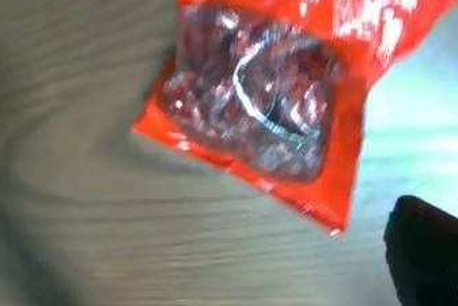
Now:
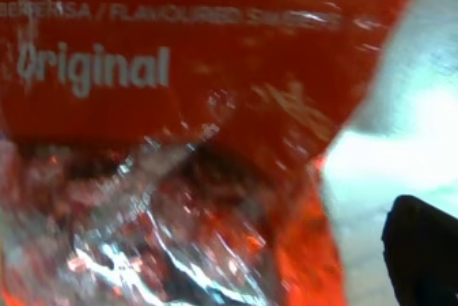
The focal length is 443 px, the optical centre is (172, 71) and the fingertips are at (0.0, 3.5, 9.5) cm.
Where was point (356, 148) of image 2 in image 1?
[392, 87]
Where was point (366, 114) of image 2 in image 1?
[407, 64]
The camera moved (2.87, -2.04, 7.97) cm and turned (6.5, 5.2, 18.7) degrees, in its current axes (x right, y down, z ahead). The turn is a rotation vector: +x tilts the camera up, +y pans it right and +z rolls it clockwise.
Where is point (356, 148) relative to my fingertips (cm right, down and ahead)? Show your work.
Same point in image 1: (392, 87)
Lens distortion: small
With the camera's turn undone = (392, 87) rotated by (-6.5, -5.2, -18.7) degrees = (347, 73)
Disparity in y = 73 - 148 = -75 px
Pixels from centre = 73 - 71 = 2 px
Depth = (focal length * move down - pixels from centre * move ahead) / disparity = (443 * (-2.04) - 2 * 7.97) / (-75) = (-903.72 - 15.94) / (-75) = -919.66 / (-75) = 12.3 cm
Right of the camera = (x - centre x) * depth / focal length = (356 - 172) * 12.3 / 443 = 5.1 cm
Down from the camera = (y - centre y) * depth / focal length = (148 - 71) * 12.3 / 443 = 2.1 cm
Offset = (right, down, depth) - fingertips = (5.1, 2.1, 12.3) - (0.0, 3.5, 9.5) = (5.1, -1.4, 2.8) cm
Between the fingers? no
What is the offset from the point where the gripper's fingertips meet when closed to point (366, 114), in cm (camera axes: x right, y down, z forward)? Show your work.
Same point in image 1: (407, 64)
Lens distortion: small
With the camera's turn undone = (407, 64) rotated by (-6.5, -5.2, -18.7) degrees = (352, 47)
Disparity in y = 47 - 114 = -67 px
Pixels from centre = 47 - 71 = -24 px
Depth = (focal length * move down - pixels from centre * move ahead) / disparity = (443 * (-2.04) - (-24) * 7.97) / (-67) = (-903.72 - (-191.28)) / (-67) = -712.44 / (-67) = 10.6 cm
Right of the camera = (x - centre x) * depth / focal length = (366 - 172) * 10.6 / 443 = 4.6 cm
Down from the camera = (y - centre y) * depth / focal length = (114 - 71) * 10.6 / 443 = 1.0 cm
Offset = (right, down, depth) - fingertips = (4.6, 1.0, 10.6) - (0.0, 3.5, 9.5) = (4.6, -2.5, 1.1) cm
Between the fingers? no
